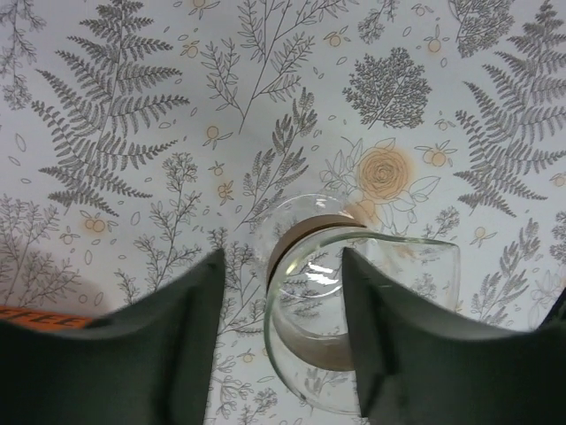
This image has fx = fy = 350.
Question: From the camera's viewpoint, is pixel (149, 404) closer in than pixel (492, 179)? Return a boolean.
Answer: True

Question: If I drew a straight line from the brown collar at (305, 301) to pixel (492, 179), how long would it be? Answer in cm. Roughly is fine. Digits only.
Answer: 17

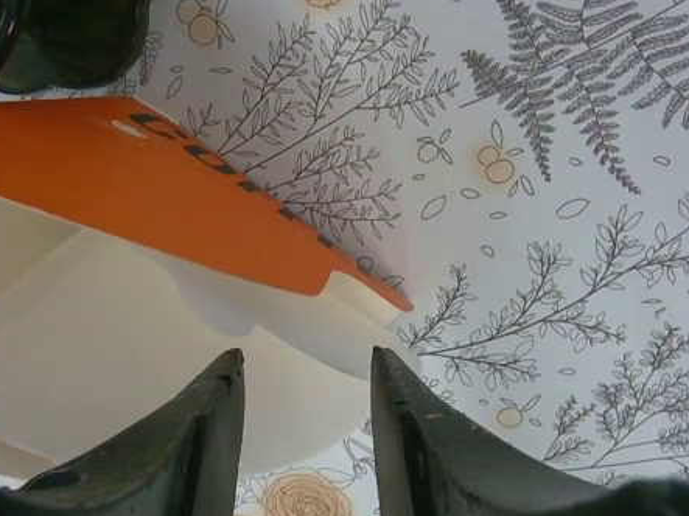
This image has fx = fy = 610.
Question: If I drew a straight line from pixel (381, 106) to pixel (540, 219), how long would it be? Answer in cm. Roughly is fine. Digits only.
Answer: 7

